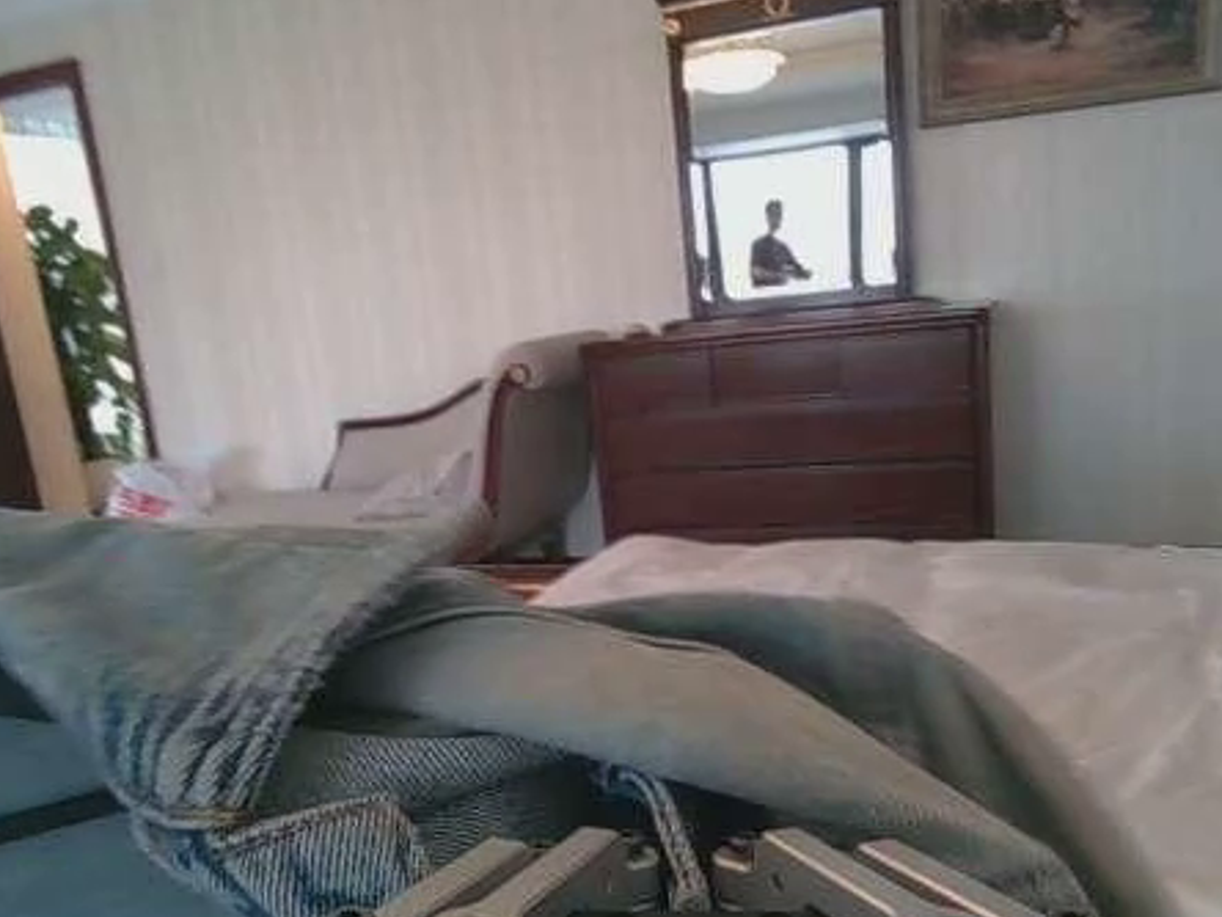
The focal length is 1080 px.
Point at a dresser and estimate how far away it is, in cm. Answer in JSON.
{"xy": [813, 422], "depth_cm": 303.3}
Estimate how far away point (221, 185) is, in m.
4.015
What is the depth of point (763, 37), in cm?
320.9
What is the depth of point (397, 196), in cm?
378.9
